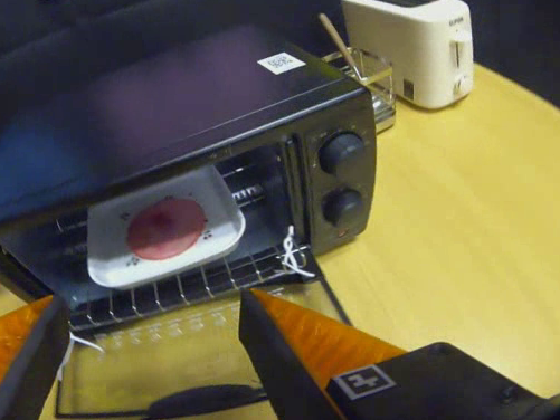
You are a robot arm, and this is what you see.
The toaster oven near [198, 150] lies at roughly 220 mm from the camera.
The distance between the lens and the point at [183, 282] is 311 mm.
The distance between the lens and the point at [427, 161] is 453 mm.
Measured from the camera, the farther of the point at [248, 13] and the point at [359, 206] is the point at [248, 13].
